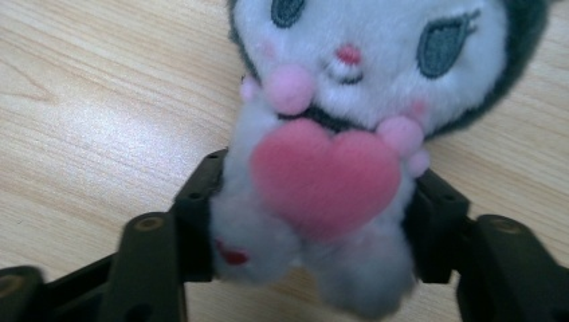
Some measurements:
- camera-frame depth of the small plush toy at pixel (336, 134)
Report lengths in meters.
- roughly 0.068 meters
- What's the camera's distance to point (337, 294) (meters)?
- roughly 0.073 meters
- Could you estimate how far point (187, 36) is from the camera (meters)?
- roughly 0.100 meters
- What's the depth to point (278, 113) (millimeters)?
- roughly 69 millimeters
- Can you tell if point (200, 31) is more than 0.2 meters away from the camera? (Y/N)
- N
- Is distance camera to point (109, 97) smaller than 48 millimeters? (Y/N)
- N
